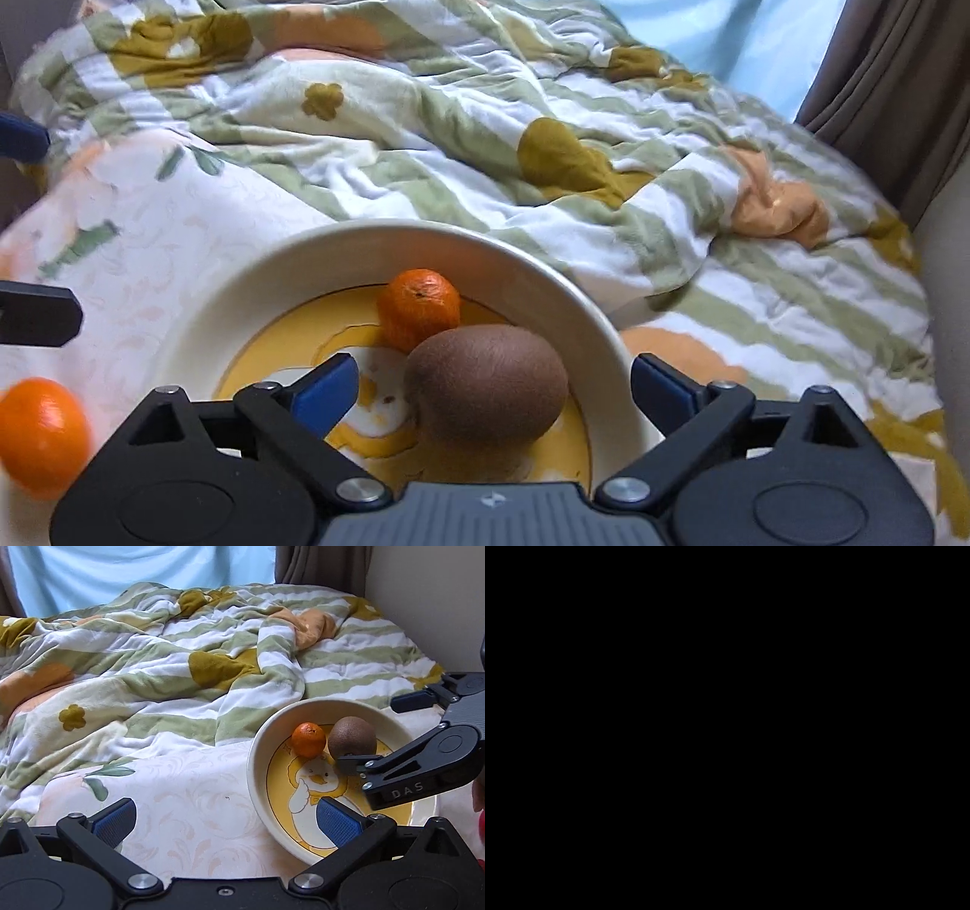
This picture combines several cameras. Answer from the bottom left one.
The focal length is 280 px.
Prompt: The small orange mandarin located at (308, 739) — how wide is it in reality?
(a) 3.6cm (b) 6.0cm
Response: a

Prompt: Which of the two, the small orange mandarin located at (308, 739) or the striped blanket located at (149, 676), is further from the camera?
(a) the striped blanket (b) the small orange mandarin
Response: a

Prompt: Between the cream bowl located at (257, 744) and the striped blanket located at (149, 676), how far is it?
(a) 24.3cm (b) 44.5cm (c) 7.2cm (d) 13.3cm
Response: b

